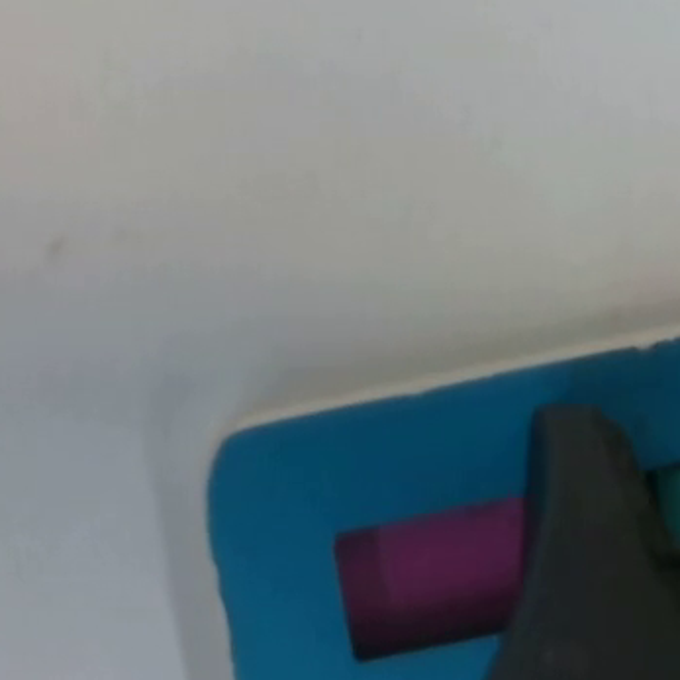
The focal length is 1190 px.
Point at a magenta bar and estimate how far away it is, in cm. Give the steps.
Pixel: (434, 581)
Opposite edges: (425, 515), (451, 641)
Size in pixels = sqrt((451 - 425)^2 + (641 - 515)^2) = 129 px
Real size: about 1.4 cm
Depth = focal length * real size / size in pixels = 1190 * 1.4 / 129 = 12.9 cm
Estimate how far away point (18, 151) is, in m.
0.129
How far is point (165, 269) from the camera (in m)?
0.131
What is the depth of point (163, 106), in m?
0.129
